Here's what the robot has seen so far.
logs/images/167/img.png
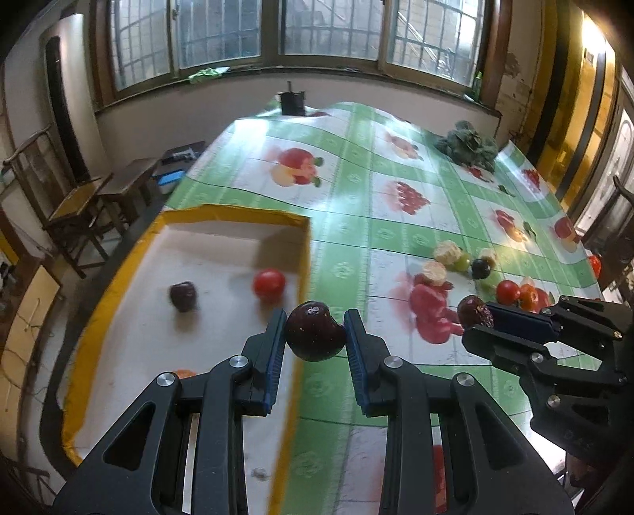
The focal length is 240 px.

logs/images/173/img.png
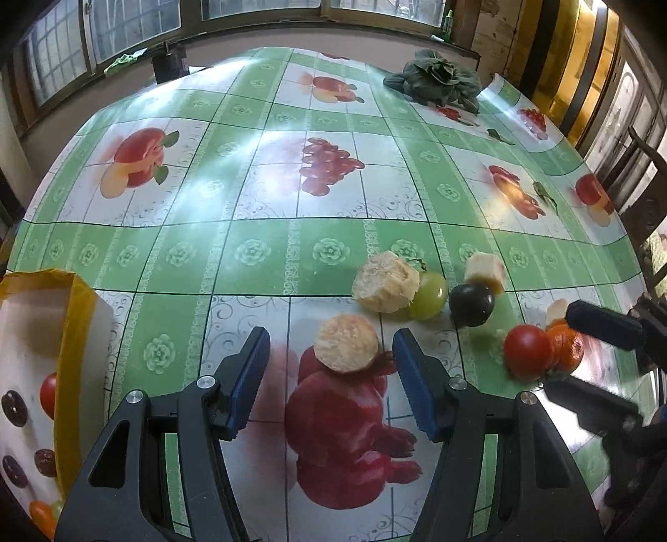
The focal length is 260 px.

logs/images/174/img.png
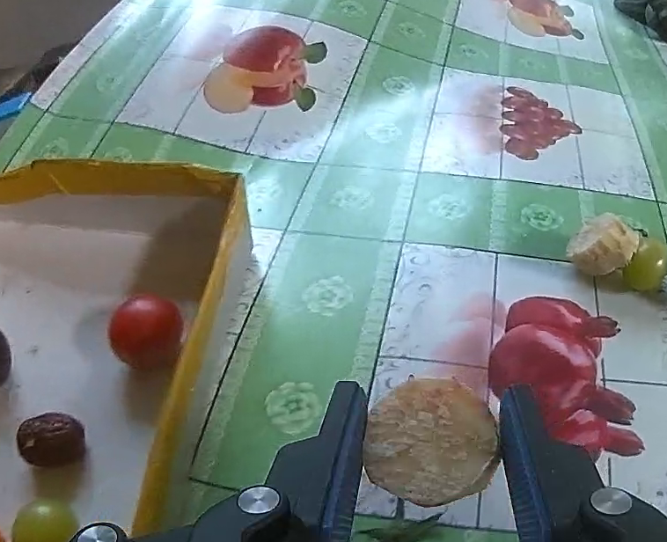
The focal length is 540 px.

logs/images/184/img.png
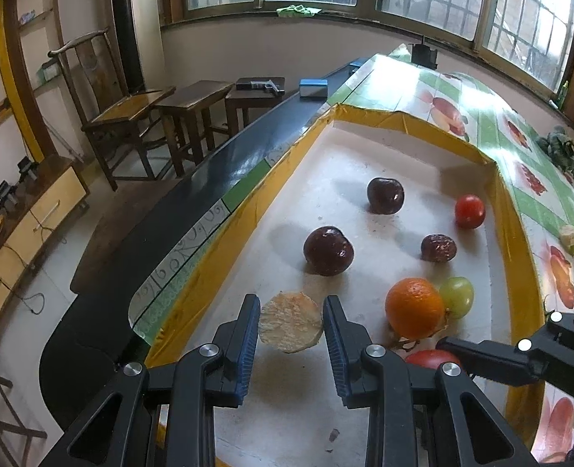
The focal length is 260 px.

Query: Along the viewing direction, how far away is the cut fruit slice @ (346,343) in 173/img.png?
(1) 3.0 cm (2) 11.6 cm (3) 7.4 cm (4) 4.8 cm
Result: 2
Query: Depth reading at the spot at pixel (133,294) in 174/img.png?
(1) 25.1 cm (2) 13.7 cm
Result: 1
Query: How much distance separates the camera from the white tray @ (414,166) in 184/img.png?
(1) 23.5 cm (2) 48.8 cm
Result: 1
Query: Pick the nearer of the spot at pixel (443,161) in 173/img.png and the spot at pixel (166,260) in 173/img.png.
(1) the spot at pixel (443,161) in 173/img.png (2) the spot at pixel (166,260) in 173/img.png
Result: 2
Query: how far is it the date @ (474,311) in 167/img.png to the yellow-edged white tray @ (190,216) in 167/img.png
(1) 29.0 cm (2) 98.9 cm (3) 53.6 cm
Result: 1
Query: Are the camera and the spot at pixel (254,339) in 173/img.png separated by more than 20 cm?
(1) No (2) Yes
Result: 1
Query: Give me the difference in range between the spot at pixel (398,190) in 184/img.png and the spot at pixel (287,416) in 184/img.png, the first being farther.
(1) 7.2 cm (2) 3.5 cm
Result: 1
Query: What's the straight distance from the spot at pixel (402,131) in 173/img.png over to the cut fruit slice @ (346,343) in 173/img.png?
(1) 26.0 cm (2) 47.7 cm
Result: 1
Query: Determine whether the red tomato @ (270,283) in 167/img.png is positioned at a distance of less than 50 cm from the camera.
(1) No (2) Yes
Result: 2
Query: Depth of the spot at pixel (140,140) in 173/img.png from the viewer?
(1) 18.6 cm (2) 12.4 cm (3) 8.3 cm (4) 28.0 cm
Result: 1
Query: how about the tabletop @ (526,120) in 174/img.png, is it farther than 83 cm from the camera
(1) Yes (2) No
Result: 2
